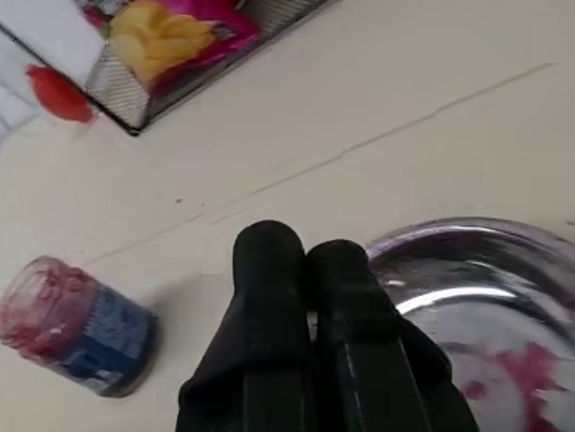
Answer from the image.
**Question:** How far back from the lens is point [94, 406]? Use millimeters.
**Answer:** 357 millimetres

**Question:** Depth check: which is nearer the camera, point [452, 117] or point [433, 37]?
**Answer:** Point [452, 117]

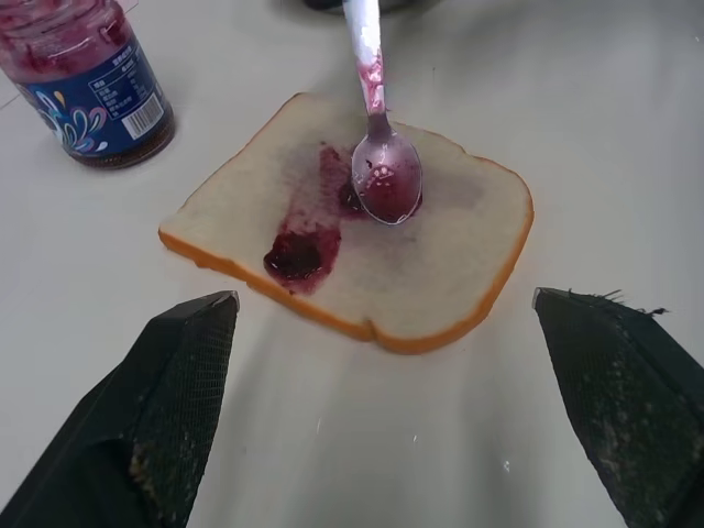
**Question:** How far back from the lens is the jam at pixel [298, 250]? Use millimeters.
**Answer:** 178 millimetres

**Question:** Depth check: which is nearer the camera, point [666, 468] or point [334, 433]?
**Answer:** Point [666, 468]

